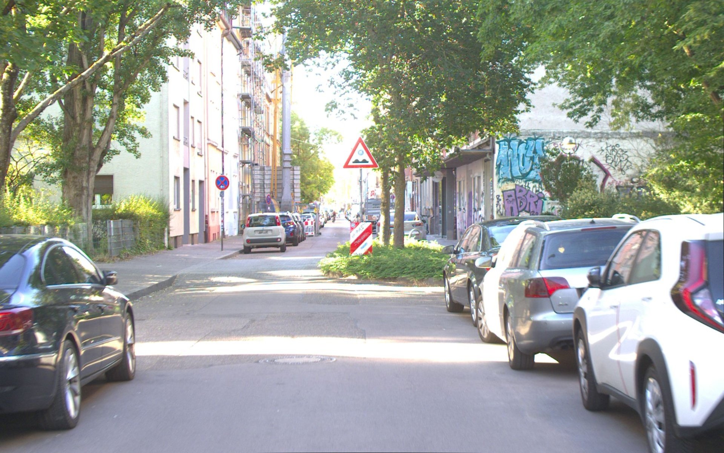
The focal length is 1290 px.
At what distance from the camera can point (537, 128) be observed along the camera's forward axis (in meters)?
46.6

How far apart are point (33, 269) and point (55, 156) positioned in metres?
34.7

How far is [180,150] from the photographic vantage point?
159ft

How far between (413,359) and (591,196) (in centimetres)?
1870

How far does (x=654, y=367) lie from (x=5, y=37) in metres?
12.9

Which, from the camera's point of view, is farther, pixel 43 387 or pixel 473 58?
pixel 473 58

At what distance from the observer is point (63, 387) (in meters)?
8.77

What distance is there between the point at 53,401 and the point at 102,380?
1.60m

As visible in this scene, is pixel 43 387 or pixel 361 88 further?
pixel 361 88

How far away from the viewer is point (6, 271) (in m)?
8.34

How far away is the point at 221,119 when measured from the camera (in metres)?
62.3

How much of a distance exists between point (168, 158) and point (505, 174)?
12.6 meters

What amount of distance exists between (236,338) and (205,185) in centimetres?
4198

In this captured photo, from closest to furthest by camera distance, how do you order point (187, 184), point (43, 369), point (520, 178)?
point (43, 369)
point (520, 178)
point (187, 184)

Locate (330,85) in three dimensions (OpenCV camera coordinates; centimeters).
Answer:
(-73, -347, 3297)

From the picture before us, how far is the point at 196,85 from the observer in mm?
53363

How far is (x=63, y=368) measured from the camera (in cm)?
881

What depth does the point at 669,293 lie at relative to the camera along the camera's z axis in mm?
7707

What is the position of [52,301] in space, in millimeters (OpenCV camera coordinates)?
(-2137, 553, 9007)

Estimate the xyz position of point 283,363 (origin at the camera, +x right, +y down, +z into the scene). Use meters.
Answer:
(-0.76, 1.40, 12.88)

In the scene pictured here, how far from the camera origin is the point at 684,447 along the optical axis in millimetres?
7243

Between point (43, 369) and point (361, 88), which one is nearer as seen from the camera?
point (43, 369)

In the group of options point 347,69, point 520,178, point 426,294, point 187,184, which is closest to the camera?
point 426,294
